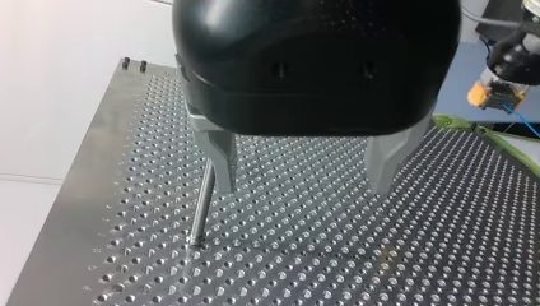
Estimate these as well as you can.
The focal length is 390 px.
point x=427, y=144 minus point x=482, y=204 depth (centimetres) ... 15.8
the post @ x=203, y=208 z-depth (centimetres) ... 34.9
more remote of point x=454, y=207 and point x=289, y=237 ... point x=454, y=207
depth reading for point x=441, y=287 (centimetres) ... 40.9
